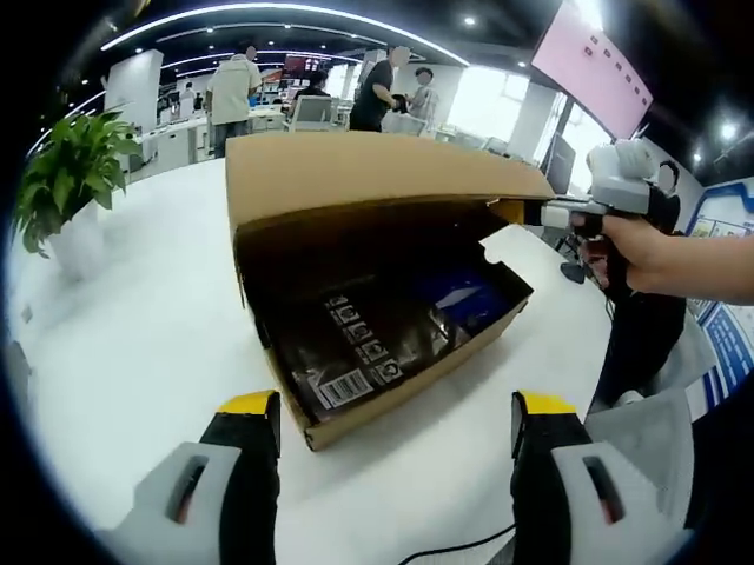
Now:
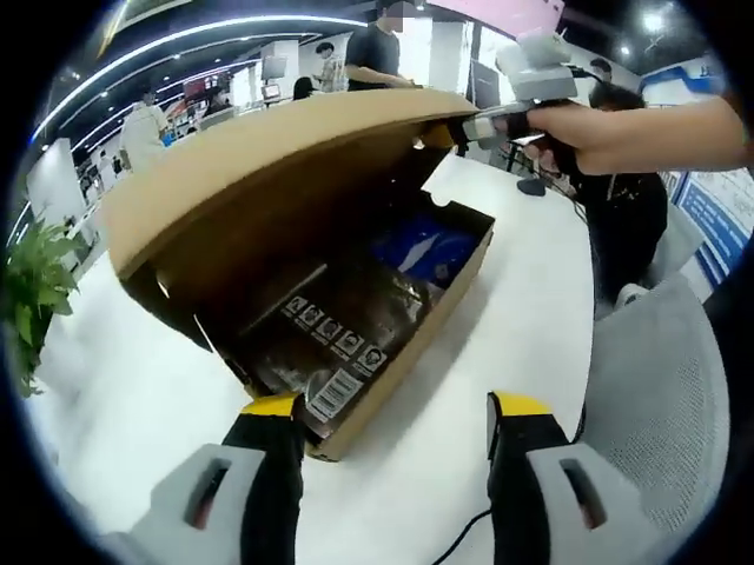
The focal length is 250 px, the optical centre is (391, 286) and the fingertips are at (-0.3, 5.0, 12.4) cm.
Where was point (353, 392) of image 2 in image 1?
[361, 393]
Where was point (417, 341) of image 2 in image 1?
[433, 371]
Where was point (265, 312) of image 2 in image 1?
[307, 294]
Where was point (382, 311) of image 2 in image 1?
[411, 334]
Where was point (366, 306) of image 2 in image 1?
[401, 325]
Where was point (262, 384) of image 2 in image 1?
[281, 354]
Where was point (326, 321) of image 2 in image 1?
[359, 324]
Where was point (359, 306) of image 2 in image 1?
[397, 322]
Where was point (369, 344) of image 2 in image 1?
[390, 357]
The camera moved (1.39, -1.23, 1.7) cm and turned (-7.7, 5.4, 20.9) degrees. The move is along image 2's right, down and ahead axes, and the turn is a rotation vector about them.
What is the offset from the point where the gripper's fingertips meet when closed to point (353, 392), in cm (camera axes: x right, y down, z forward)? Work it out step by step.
Match in image 1: (361, 393)
Lens distortion: small
Corrected for the turn = (361, 393) rotated by (7.7, -5.4, -20.9) degrees = (372, 364)
Parallax in y = 364 - 392 = -28 px
Pixels from centre = 364 - 286 = 78 px
Depth = (focal length * move down - pixels from centre * move ahead) / parallax = (250 * (-1.23) - 78 * 1.7) / (-28) = (-307.5 - 132.6) / (-28) = -440.1 / (-28) = 15.7 cm
Right of the camera ≈ -2.6 cm
Down from the camera ≈ 7.2 cm
Offset = (right, down, depth) - fingertips = (-2.6, 7.2, 15.7) - (-0.3, 5.0, 12.4) = (-2.3, 2.2, 3.3) cm
Between the fingers? no
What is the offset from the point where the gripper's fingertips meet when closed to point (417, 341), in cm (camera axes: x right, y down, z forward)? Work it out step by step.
Match in image 1: (433, 371)
Lens distortion: too large to triangulate
Depth ≈ 19.1 cm
Right of the camera = (x - centre x) * depth / focal length = (417 - 391) * 19.1 / 250 = 2.0 cm
Down from the camera = (y - centre y) * depth / focal length = (341 - 286) * 19.1 / 250 = 4.2 cm
Offset = (right, down, depth) - fingertips = (2.0, 4.2, 19.1) - (-0.3, 5.0, 12.4) = (2.3, -0.8, 6.7) cm
Between the fingers? no
